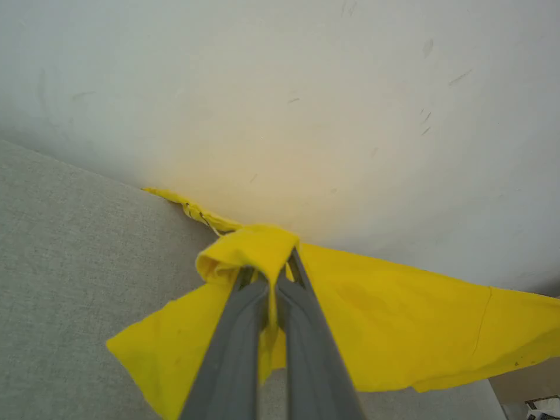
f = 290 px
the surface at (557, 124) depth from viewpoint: 39.9cm
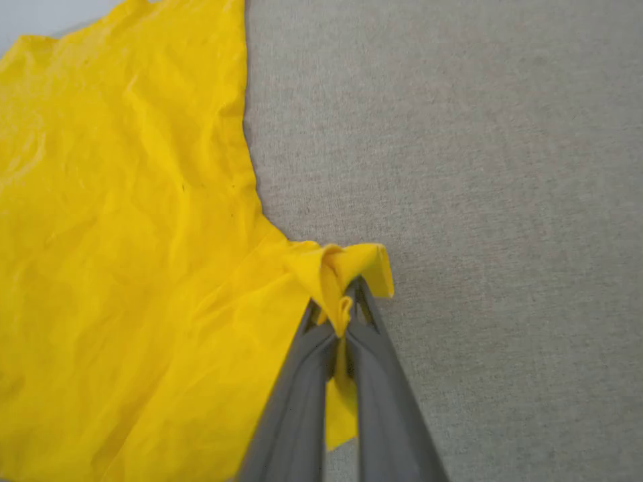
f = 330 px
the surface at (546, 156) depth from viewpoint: 17.6cm
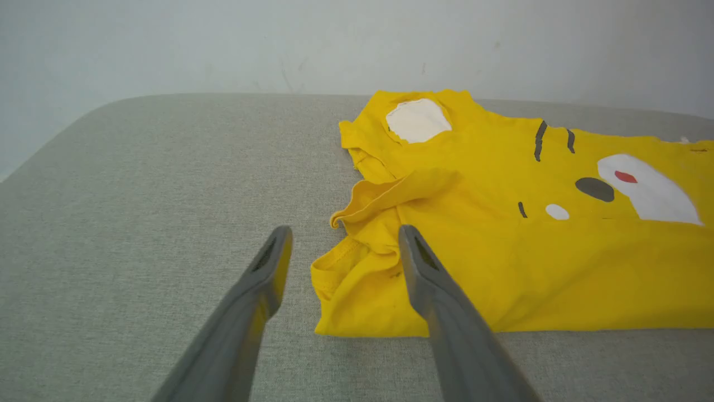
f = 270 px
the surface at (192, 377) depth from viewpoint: 5.2cm
